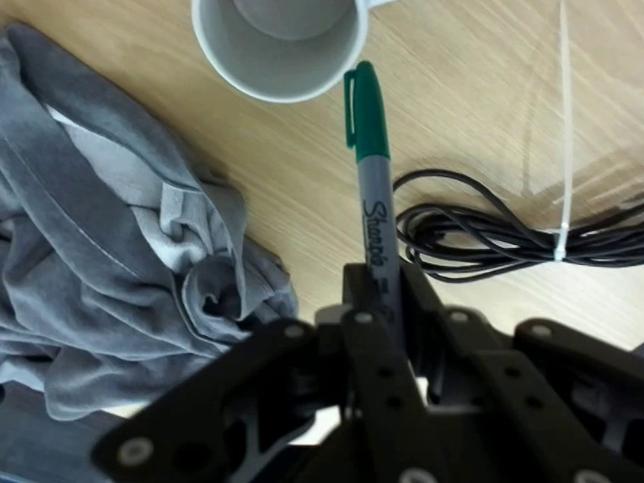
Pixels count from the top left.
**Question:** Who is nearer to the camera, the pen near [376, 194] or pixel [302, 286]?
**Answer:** The pen near [376, 194].

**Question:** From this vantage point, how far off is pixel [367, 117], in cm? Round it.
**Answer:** 18 centimetres.

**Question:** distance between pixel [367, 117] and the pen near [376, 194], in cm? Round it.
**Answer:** 3 centimetres.

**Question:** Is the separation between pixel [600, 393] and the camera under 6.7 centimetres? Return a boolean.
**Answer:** False

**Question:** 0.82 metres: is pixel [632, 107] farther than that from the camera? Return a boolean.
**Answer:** False

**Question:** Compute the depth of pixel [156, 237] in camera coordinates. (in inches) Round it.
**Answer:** 17 inches.

